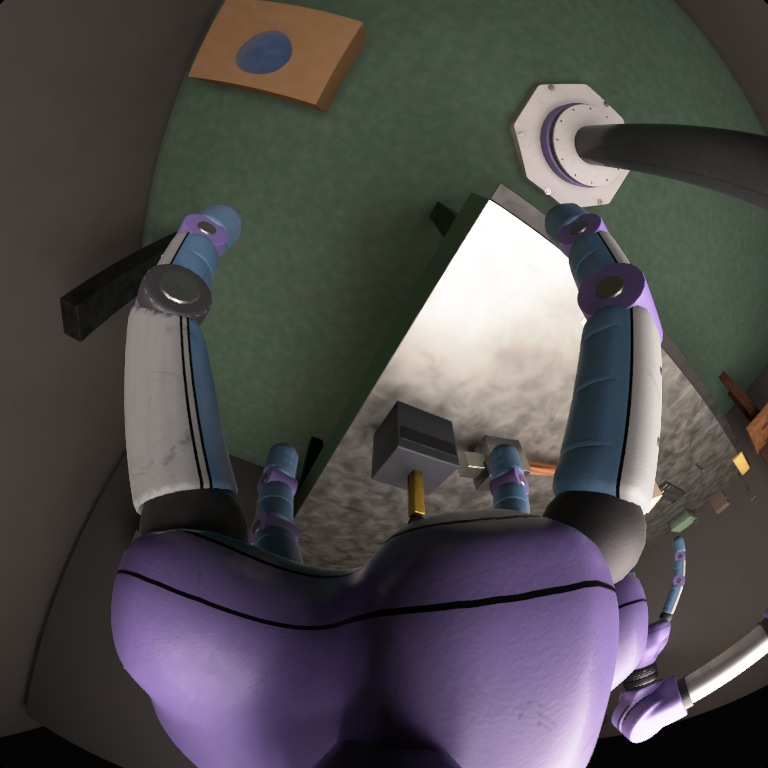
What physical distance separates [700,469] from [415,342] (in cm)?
133.8

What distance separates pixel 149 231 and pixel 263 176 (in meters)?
0.62

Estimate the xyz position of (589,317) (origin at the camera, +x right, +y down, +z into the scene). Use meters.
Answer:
(0.054, -0.017, 0.072)

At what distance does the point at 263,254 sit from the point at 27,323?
966 mm

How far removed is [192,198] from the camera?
1026 mm

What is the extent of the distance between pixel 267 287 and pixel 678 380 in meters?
1.49

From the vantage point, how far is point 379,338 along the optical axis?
1443 mm

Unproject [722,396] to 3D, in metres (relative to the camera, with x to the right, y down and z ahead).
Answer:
(2.726, 0.101, 1.598)

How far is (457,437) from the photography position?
69.7 centimetres

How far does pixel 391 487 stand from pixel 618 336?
0.81 meters

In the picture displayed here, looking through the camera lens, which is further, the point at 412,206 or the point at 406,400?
the point at 412,206

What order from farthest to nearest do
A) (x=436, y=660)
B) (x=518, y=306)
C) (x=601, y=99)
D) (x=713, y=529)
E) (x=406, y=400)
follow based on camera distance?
1. (x=713, y=529)
2. (x=601, y=99)
3. (x=406, y=400)
4. (x=518, y=306)
5. (x=436, y=660)

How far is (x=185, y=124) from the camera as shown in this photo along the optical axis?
822 millimetres

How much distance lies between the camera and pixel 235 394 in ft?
5.48

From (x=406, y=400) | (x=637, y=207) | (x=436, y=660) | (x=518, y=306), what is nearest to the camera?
(x=436, y=660)

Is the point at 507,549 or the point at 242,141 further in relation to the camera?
the point at 242,141

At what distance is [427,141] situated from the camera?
924mm

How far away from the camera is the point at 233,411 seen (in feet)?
5.75

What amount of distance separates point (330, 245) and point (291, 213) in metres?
0.20

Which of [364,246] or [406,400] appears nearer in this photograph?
[406,400]

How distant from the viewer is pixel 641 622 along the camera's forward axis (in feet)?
0.13

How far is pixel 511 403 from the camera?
24.95 inches

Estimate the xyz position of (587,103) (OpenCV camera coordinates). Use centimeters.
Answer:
(75.2, -103.6, 70.9)
